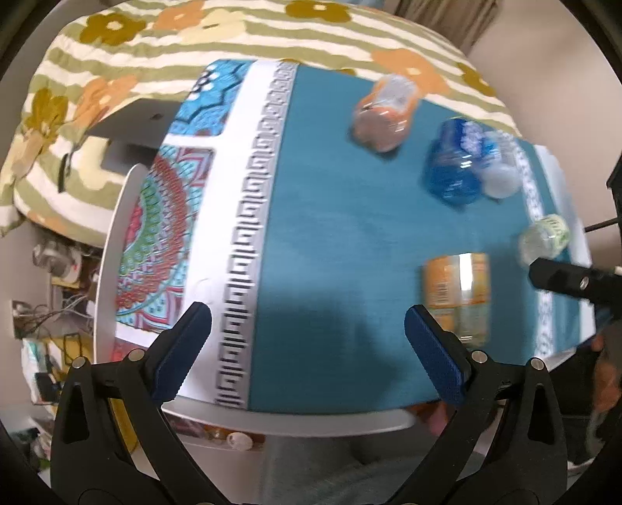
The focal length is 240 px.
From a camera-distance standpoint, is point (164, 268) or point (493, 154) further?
point (493, 154)

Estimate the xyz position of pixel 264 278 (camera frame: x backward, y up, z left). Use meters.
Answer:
(-0.195, -0.033, 0.037)

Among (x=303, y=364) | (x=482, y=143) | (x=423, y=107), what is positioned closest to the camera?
(x=303, y=364)

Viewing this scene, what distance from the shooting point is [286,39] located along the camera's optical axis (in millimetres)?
549

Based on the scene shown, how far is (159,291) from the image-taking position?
0.176 meters

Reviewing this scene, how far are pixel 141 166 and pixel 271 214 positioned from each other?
0.448 ft

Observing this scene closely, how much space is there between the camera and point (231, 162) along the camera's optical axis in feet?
0.716

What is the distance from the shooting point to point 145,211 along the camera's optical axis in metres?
0.186

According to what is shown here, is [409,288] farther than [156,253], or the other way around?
[409,288]

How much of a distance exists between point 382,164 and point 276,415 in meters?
0.266

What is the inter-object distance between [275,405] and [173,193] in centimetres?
21.3

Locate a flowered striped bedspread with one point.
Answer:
[156, 47]

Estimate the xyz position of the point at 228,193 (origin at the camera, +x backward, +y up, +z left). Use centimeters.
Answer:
(-21.0, 4.2, 7.4)

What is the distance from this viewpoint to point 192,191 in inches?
8.08

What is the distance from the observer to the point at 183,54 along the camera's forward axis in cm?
49.7

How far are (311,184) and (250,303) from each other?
0.121 metres

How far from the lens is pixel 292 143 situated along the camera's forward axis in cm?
23.4

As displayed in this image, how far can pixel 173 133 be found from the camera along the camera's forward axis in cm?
21.6
